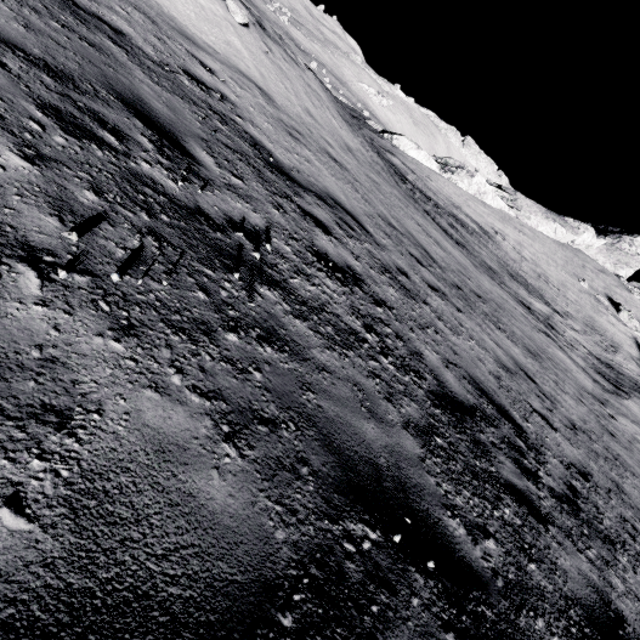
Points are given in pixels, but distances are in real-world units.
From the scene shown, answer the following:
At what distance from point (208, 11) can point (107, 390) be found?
36.5 ft

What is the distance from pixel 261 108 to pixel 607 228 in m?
55.9

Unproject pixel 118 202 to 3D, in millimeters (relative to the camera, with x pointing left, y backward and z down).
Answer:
(1328, -2489, -781)

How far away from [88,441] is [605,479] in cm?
948

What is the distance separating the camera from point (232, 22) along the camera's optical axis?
9.80m

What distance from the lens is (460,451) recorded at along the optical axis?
380 cm

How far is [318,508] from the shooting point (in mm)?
1922

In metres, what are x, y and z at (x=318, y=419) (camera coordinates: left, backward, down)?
(0.01, -2.44, 0.60)

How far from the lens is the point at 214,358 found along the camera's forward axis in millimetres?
2112

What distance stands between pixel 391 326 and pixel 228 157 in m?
2.89

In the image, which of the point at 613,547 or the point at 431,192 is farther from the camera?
the point at 431,192

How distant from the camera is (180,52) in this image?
6.34 m

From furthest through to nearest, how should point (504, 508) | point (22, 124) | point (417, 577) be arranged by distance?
point (504, 508) → point (22, 124) → point (417, 577)

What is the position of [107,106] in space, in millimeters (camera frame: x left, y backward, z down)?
(1893, -3307, -1909)

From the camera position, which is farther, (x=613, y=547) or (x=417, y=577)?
(x=613, y=547)

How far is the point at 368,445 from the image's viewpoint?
266 centimetres

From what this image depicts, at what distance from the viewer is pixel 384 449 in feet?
9.07

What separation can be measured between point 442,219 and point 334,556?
1912cm

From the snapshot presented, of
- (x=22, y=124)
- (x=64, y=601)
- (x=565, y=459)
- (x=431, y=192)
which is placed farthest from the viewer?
(x=431, y=192)

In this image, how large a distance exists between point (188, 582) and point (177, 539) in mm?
129

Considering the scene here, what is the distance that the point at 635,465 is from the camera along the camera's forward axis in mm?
10816

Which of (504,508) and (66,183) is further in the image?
(504,508)

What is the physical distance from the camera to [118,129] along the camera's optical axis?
3.19m
